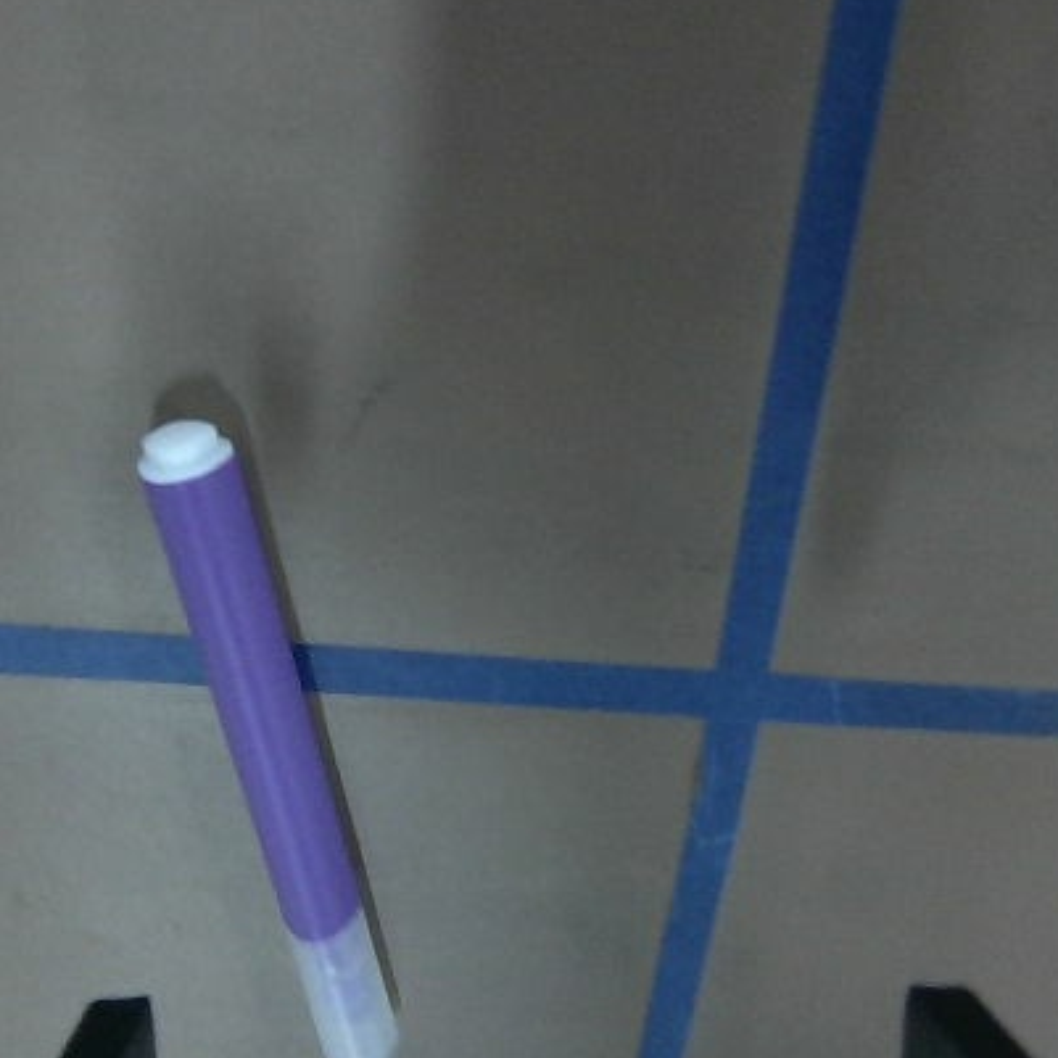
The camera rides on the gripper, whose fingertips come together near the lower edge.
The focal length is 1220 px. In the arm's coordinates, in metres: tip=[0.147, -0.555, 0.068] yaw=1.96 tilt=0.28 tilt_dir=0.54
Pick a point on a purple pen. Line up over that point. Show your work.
Purple pen: at (188, 468)
Where the gripper would land: (476, 735)
Offset right in the picture ≈ -0.046 m
Offset up in the picture ≈ 0.058 m
Picture right, in the arm's axes = (cos(yaw), sin(yaw)) = (cos(1.96), sin(1.96)) = (-0.379, 0.925)
Picture up, in the arm's axes = (-sin(yaw), cos(yaw)) = (-0.925, -0.379)
Move = offset right * picture right + offset up * picture up = -0.046 * (-0.379, 0.925) + 0.058 * (-0.925, -0.379) = (-0.036, -0.065) m
Target = tip + move = (0.147, -0.555) + (-0.036, -0.065) = (0.111, -0.620) m
Length of the move = sqrt((-0.036)^2 + (-0.065)^2) = 0.074 m
Already lined up (within 0.02 m)? 0.074 >= 0.02, so no
